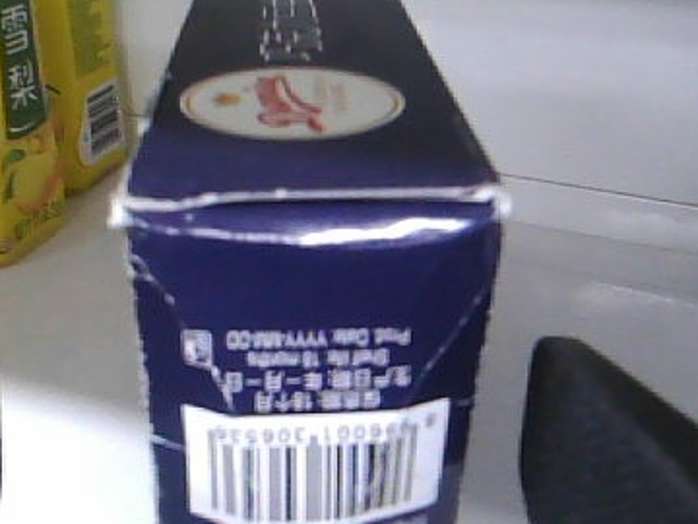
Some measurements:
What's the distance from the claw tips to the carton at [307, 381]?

1.6cm

